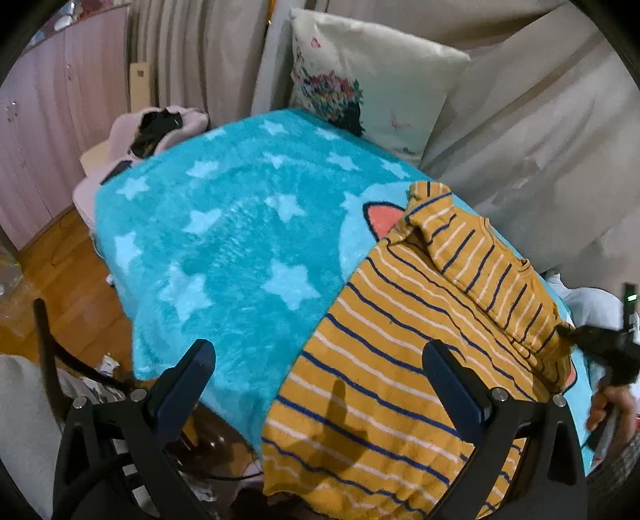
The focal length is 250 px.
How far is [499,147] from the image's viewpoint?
1.120 ft

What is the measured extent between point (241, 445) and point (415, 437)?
79.7cm

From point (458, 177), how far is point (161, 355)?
23.58 inches

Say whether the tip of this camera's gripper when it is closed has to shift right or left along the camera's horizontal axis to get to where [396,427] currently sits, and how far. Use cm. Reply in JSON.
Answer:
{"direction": "right", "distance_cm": 6.5}

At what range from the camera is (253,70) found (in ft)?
1.667

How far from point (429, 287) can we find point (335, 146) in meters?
0.308

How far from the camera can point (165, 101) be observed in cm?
79.3

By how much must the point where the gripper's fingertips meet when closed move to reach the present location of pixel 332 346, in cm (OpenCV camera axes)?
(1.1, 3.1, 7.6)

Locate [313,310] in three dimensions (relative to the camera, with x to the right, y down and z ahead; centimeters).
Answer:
(-0.6, 3.8, 23.3)

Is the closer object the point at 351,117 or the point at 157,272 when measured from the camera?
the point at 157,272

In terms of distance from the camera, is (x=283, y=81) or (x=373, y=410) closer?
(x=373, y=410)

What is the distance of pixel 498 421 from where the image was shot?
4.9 cm

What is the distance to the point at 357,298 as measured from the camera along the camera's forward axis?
0.789ft

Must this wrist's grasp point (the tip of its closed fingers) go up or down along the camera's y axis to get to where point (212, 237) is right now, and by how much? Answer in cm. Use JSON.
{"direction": "up", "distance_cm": 7.1}

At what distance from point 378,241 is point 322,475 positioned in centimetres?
26.7

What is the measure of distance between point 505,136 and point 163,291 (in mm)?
587

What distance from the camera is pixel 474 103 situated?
1.029ft

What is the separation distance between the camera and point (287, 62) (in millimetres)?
414

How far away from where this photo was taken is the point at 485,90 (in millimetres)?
279

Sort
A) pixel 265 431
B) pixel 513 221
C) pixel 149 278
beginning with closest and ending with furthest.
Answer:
pixel 265 431 < pixel 149 278 < pixel 513 221

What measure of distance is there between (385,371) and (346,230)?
6.80 inches

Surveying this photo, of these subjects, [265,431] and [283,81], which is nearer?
[265,431]

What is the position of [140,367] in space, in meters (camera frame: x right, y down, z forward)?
(-0.197, 0.107, 0.204)

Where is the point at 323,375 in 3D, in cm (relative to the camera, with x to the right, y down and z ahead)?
(0.4, 8.6, 19.0)

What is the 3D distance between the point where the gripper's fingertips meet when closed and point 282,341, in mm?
88

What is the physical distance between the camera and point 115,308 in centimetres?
81.1

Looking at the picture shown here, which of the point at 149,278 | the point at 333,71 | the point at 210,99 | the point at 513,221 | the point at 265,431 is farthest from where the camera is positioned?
the point at 210,99
